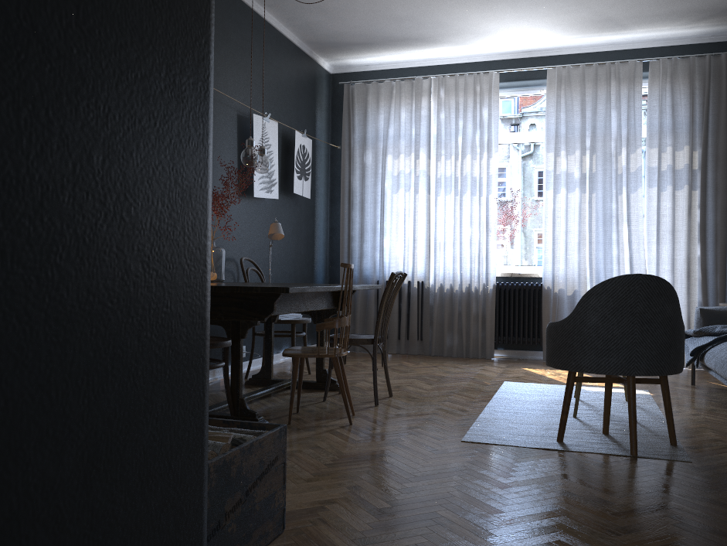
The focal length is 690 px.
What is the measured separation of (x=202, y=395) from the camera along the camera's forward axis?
1.47 m

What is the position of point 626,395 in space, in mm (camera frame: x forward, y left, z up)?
(4417, -1687, -787)

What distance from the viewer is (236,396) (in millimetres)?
3539

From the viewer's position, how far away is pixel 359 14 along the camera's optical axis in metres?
5.82

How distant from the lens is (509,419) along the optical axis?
378 centimetres

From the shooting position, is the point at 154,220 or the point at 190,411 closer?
the point at 154,220

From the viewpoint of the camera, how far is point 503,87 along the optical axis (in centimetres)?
699

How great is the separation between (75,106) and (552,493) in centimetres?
212

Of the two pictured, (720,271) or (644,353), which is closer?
(644,353)

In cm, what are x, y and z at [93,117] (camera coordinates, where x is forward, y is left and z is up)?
(113, 45, 26)

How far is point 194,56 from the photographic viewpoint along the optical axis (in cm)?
142

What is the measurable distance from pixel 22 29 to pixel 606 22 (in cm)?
588

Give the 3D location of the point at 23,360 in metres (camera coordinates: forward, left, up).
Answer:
(0.99, 0.49, -0.13)

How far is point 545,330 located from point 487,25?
2.83m

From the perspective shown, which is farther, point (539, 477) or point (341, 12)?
point (341, 12)

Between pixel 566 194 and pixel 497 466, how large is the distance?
4.11m

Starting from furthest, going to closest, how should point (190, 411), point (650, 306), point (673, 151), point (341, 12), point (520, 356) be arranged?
point (520, 356) → point (673, 151) → point (341, 12) → point (650, 306) → point (190, 411)

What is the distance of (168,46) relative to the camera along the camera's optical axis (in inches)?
52.5

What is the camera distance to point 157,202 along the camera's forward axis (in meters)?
1.30

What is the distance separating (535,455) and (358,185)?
4440 mm

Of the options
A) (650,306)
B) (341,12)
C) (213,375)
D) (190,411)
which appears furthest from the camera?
(341,12)

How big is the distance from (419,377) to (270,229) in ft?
5.46

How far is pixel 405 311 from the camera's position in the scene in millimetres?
6910
